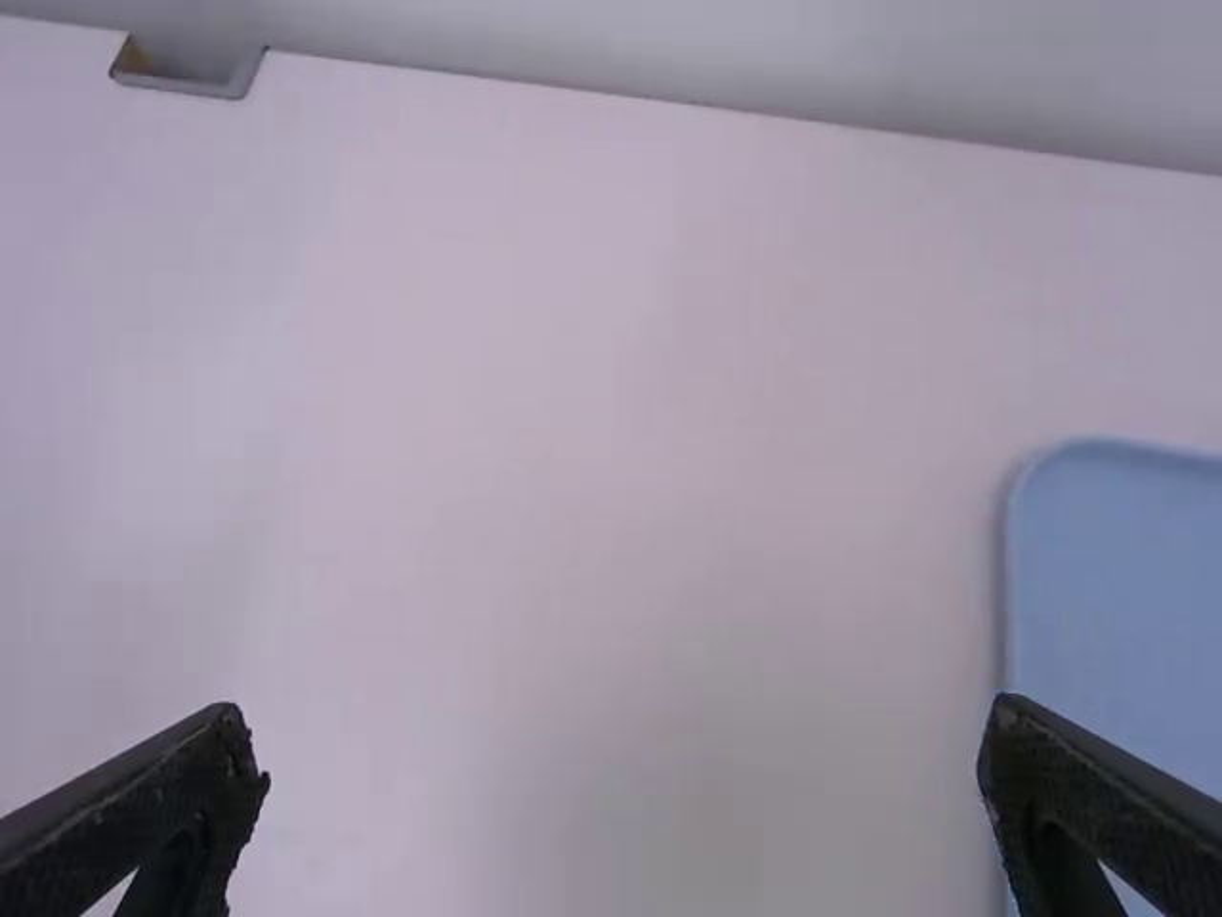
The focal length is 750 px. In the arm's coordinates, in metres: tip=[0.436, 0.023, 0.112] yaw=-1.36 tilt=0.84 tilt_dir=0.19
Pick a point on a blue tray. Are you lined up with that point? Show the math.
Blue tray: at (1127, 595)
Spot straight below the gripper: (615, 761)
Offset right in the picture ~ 0.170 m
Offset up in the picture ~ 0.049 m
Picture right, in the arm's axes = (cos(yaw), sin(yaw)) = (cos(-1.36), sin(-1.36)) = (0.209, -0.978)
Picture up, in the arm's axes = (-sin(yaw), cos(yaw)) = (0.978, 0.209)
Move = offset right * picture right + offset up * picture up = 0.170 * (0.209, -0.978) + 0.049 * (0.978, 0.209) = (0.083, -0.156) m
Target = tip + move = (0.436, 0.023) + (0.083, -0.156) = (0.519, -0.133) m
Distance to move = sqrt(0.083**2 + (-0.156)**2) = 0.177 m
Lined up (within 0.02 m)? 0.177 >= 0.02, so no
